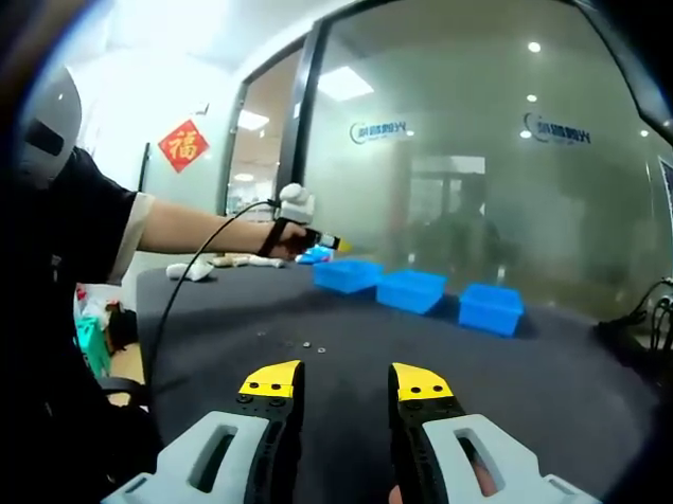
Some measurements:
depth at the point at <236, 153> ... 1.60 metres.
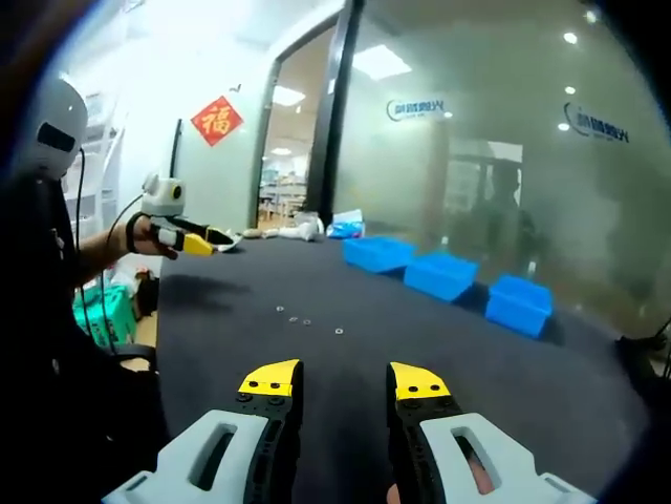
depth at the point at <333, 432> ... 0.12 metres.
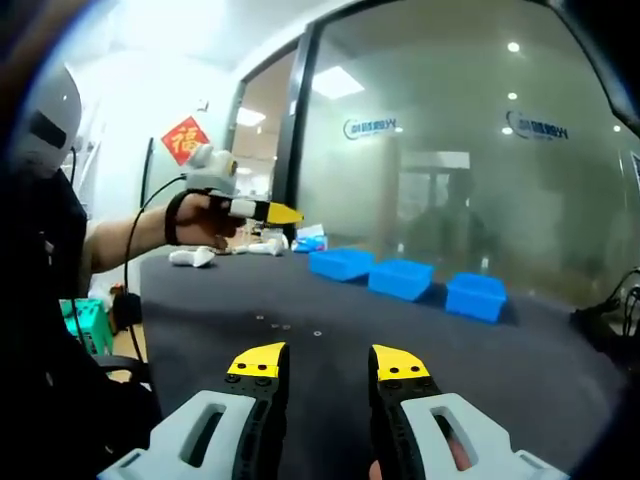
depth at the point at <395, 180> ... 0.69 metres.
